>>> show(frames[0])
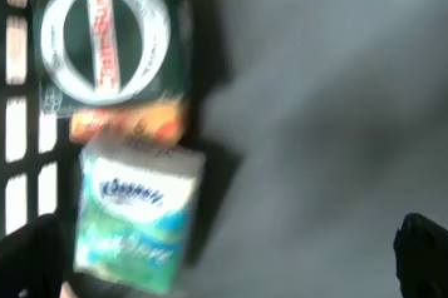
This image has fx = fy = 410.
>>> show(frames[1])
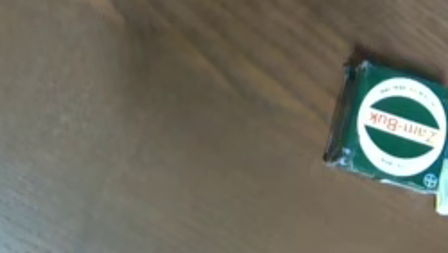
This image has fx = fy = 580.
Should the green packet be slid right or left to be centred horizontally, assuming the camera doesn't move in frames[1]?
left
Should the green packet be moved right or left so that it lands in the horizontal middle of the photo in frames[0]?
right
